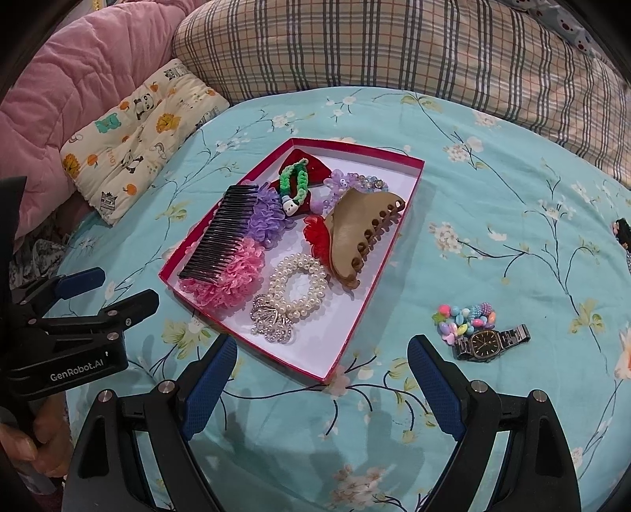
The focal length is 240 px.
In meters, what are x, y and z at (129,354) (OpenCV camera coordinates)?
(-0.210, 0.092, 0.198)

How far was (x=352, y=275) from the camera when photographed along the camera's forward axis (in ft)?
0.673

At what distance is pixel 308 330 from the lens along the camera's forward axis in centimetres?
20.3

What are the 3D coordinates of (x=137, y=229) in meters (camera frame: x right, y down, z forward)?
(-0.311, -0.071, 0.328)

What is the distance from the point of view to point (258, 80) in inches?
17.32

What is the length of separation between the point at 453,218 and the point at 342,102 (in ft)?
1.013

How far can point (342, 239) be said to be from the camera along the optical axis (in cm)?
21.1

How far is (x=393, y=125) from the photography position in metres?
0.341

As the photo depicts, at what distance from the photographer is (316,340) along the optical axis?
0.197 meters

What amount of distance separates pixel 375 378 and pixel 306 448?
75 millimetres

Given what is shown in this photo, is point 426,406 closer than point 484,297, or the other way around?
point 426,406

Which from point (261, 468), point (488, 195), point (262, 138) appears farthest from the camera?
point (262, 138)

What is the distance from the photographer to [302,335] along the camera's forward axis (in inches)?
7.91

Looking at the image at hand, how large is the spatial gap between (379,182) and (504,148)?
0.256 metres

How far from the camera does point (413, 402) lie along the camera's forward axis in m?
0.154

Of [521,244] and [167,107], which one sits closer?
[521,244]

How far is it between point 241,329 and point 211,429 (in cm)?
9.6

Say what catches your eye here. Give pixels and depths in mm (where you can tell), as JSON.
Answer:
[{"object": "pink quilt", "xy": [79, 71]}, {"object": "silver brooch", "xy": [272, 321], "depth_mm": 205}, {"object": "wristwatch", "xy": [487, 341], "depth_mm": 174}, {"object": "black comb", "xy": [223, 236], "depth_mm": 230}, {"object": "plaid pillow", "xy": [394, 51]}, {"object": "red-rimmed white tray", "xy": [398, 221]}]
